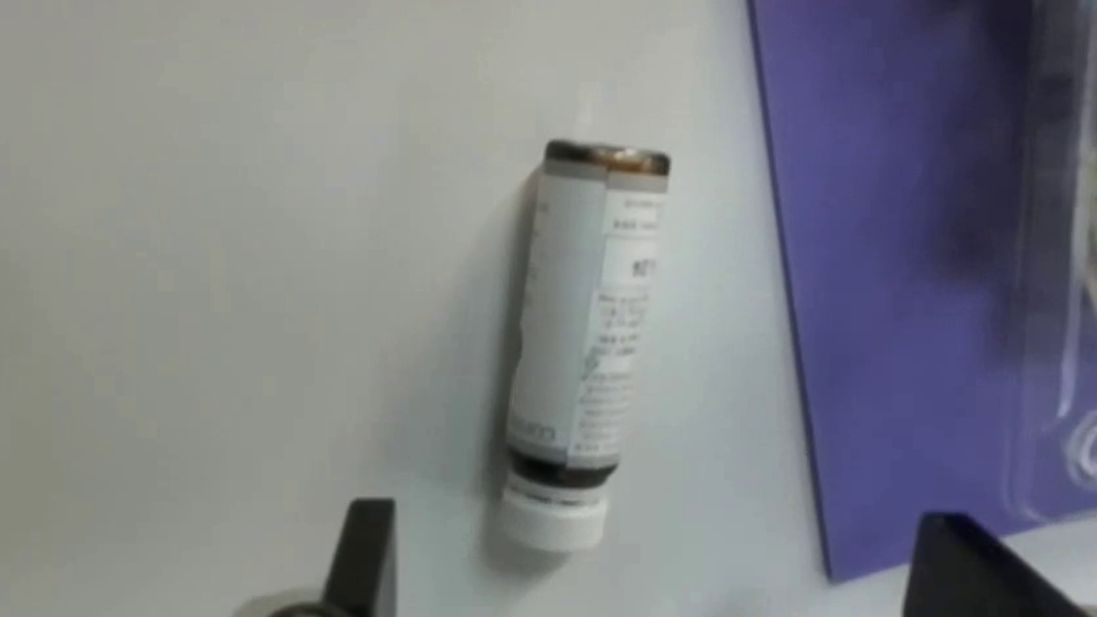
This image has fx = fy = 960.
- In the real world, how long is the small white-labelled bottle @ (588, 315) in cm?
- It comes to about 7.9cm.
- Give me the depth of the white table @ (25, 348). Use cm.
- The depth is 18.8cm.
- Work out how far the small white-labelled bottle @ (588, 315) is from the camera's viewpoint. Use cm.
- Estimated at 17.6cm.
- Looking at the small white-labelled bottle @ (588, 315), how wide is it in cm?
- Something like 2.2cm.
